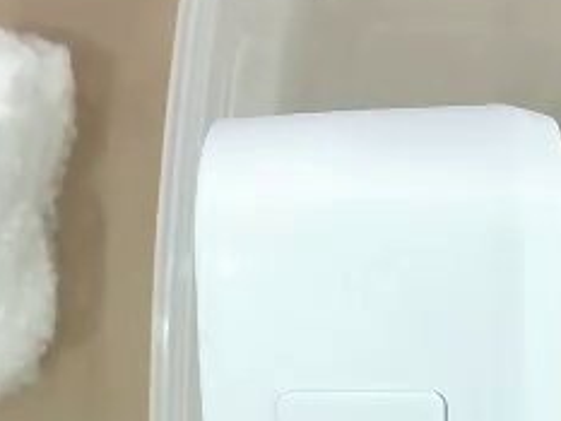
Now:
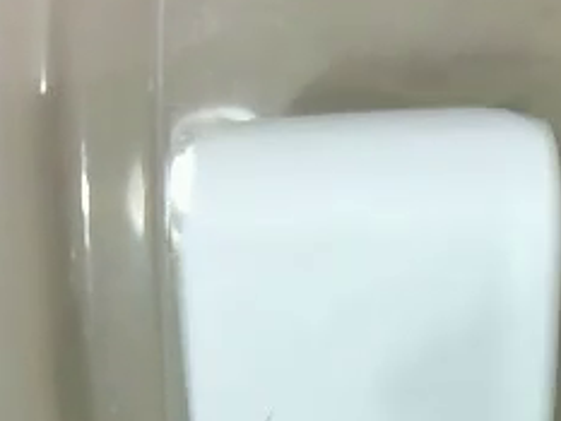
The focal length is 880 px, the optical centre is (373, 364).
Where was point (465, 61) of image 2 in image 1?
[495, 93]
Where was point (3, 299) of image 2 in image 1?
hidden
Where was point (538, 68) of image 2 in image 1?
[529, 98]
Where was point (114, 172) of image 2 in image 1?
hidden
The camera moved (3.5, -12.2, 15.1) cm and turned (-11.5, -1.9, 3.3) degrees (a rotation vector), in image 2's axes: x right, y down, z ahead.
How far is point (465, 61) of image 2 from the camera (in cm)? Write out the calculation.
Match in image 1: (495, 93)
Lens distortion: too large to triangulate
Depth by eye ≈ 16.6 cm
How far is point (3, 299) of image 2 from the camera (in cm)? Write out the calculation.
Match in image 1: hidden, so can't triangulate
Depth by eye ≈ 18.6 cm
